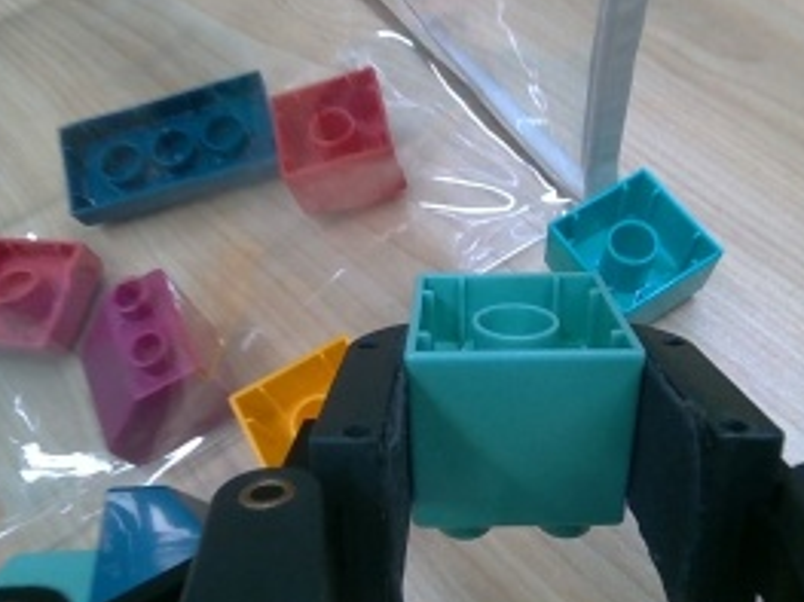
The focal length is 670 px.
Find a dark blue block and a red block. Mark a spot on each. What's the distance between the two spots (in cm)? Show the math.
Dark blue block: at (160, 154), depth ≈ 20.0 cm
Red block: at (343, 175), depth ≈ 18.5 cm
Gap across the image ≈ 5.9 cm
Depth gap = 20.0 - 18.5 = 1.5 cm
Total distance = √(gap across the image² + depth gap²) = √(5.9² + 1.5²) = 6.1 cm
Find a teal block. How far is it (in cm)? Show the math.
Position in the image: (545, 475)
Edges: (412, 406), (635, 402)
Apparent size = √((635 - 412)² + (406 - 402)²) = 223 px
True size ≈ 3.0 cm
Distance = focal length · true size / apparent size = 670 · 3.0 / 223 = 9.0 cm
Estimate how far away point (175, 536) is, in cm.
13.5
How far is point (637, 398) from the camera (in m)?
0.090
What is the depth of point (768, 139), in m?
0.204
